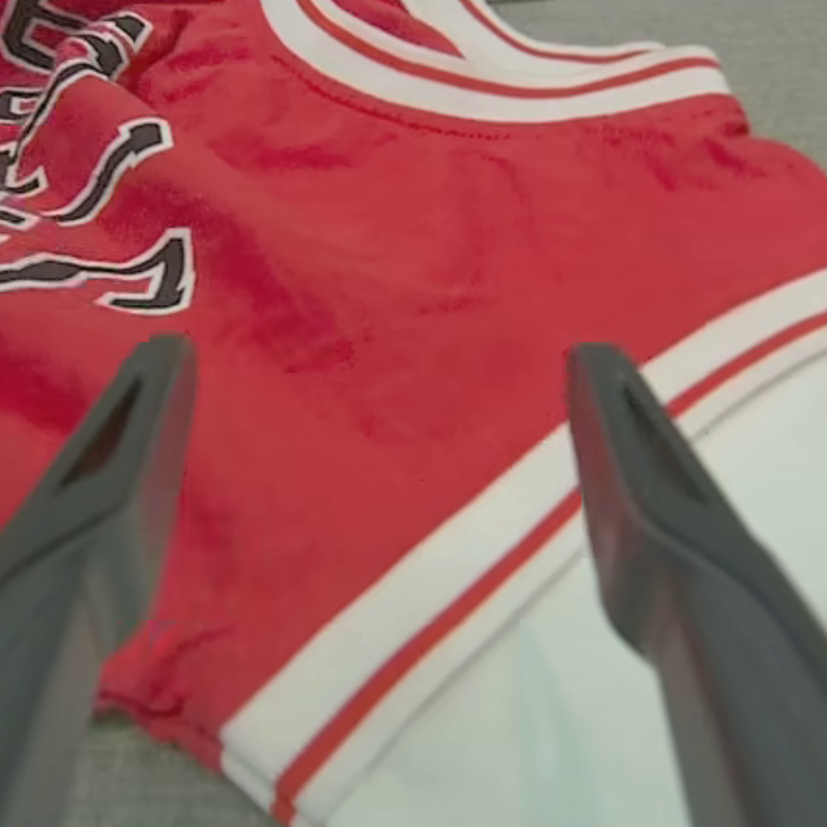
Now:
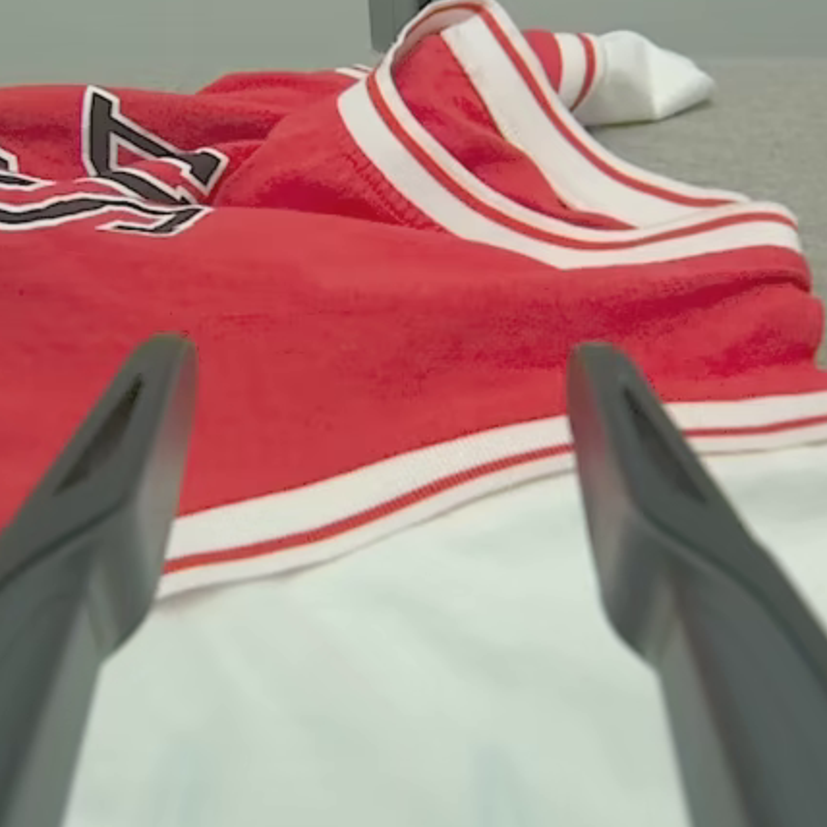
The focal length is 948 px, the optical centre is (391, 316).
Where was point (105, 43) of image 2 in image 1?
out of view
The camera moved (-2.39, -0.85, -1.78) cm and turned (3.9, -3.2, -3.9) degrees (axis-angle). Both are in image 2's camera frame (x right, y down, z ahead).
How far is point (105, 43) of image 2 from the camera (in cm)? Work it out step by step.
Match in image 1: out of view, so can't triangulate
Estimated depth ~ 72.9 cm
